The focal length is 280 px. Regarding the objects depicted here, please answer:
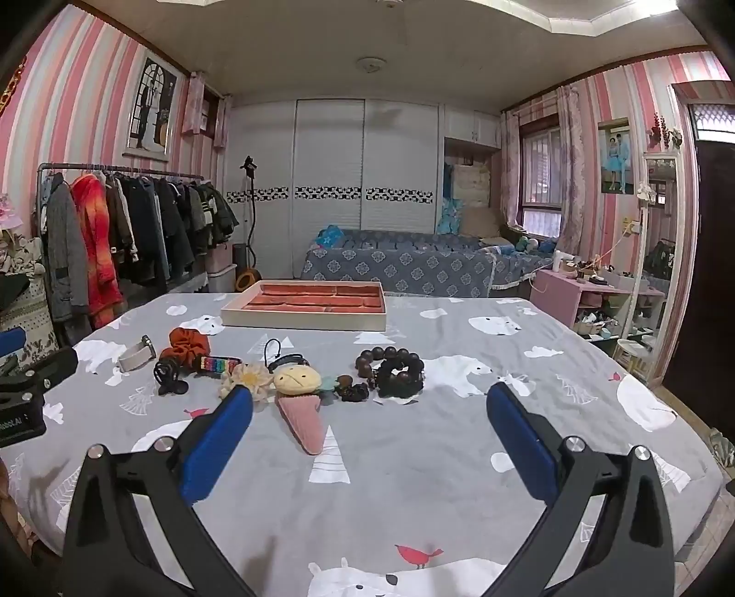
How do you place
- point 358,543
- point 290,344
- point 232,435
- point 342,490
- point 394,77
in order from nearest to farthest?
point 232,435, point 358,543, point 342,490, point 290,344, point 394,77

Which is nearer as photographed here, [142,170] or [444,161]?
[142,170]

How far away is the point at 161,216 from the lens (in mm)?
1536

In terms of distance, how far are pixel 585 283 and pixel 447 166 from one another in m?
2.783

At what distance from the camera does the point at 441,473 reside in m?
0.217

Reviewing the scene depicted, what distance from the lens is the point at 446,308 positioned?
25.48 inches

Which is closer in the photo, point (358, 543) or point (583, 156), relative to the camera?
point (358, 543)

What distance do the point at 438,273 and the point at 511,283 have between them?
0.594 m

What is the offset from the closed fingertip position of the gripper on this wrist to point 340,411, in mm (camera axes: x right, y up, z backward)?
(-33, -90, -178)

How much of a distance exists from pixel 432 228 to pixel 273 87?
2988mm

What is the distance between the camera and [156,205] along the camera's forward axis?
1.466 meters

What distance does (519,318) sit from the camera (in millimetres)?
578

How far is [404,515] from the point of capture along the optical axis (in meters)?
0.175

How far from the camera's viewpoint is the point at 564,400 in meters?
0.294

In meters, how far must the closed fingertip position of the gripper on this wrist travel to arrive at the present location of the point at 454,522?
0.156

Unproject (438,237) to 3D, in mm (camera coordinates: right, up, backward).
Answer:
(923, 848, -3593)

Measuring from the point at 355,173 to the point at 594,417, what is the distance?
3745mm

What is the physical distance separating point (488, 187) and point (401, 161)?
4.488 feet

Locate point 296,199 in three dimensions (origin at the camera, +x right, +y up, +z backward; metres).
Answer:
(-0.960, 1.363, -3.532)

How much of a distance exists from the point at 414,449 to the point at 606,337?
2.219m

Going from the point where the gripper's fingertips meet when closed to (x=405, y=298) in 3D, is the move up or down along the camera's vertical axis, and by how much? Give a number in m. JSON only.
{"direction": "up", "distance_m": 0.044}

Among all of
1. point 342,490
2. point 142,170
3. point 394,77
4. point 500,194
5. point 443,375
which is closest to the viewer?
point 342,490

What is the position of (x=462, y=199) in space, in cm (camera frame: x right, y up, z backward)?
(134.9, 145.8, -373.1)

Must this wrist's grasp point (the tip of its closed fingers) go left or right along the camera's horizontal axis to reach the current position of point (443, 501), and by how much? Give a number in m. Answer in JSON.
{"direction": "right", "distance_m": 0.062}

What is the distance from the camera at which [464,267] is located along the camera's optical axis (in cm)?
185.6

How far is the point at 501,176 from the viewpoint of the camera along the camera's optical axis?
3.334 meters
